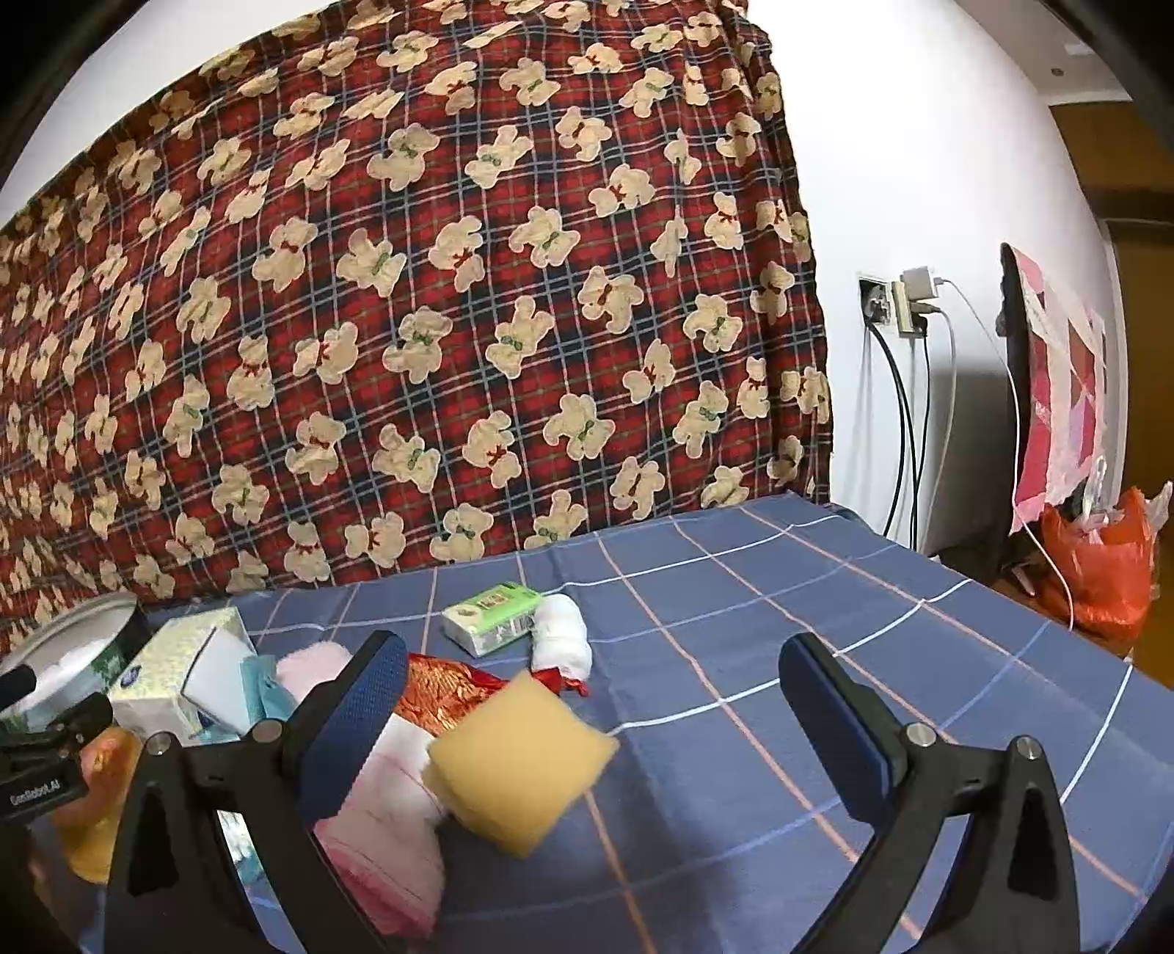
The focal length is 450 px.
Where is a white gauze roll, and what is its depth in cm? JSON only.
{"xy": [562, 646], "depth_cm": 26.7}
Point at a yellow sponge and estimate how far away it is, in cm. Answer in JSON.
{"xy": [522, 764], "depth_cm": 15.4}
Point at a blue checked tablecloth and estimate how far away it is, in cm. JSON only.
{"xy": [746, 645], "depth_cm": 28.4}
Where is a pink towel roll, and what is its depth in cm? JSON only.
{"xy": [382, 830], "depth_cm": 12.6}
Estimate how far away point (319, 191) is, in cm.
30.9
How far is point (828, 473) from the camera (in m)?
0.56
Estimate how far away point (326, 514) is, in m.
0.43
